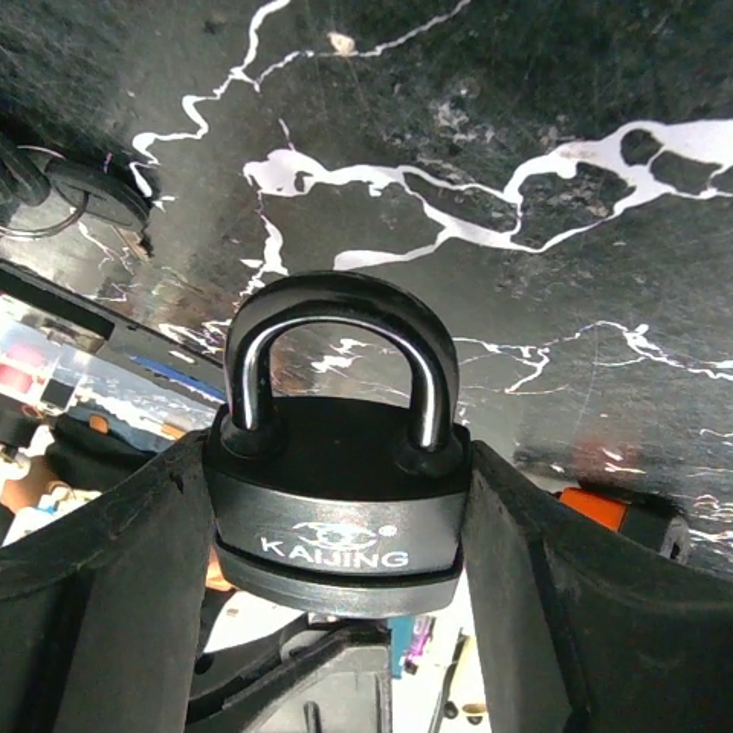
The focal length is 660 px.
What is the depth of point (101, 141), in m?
0.131
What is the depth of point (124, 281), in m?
0.227
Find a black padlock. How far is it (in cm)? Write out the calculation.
Location: (338, 474)
Opposite edges: (210, 432), (467, 456)
Span in pixels = √((467 - 210)² + (456 - 432)²) = 258 px
Actual span ≈ 5.3 cm
Depth = focal length · actual span / span in pixels = 660 · 5.3 / 258 = 13.6 cm
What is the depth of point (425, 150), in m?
0.095
